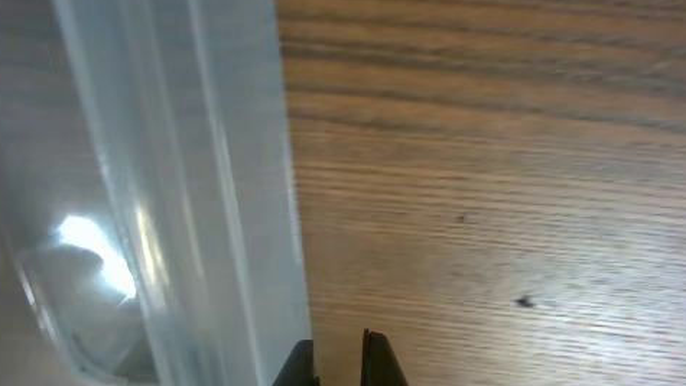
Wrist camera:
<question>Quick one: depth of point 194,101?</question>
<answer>It's 14.7 cm away.</answer>
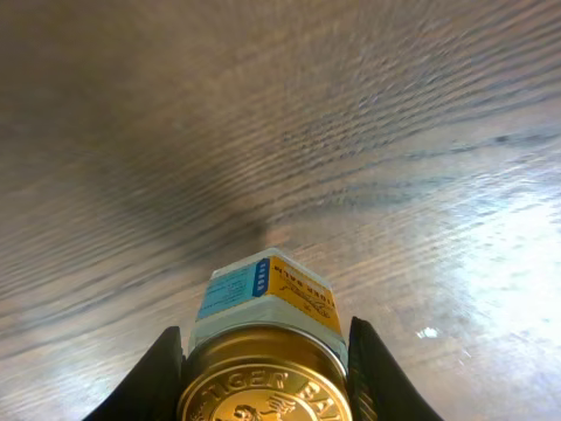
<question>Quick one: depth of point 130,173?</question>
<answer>It's 14.2 cm away.</answer>
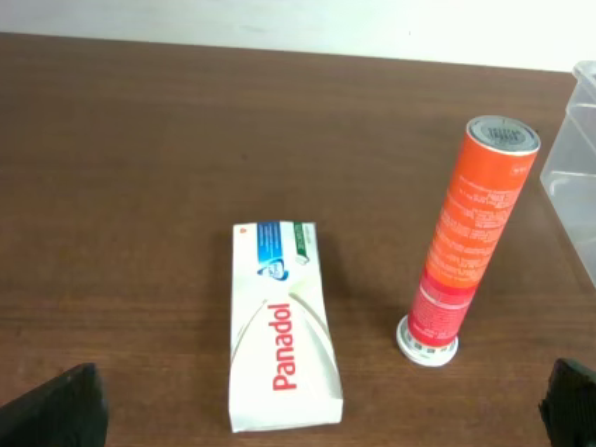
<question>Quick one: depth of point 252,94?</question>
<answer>It's 47.6 cm away.</answer>
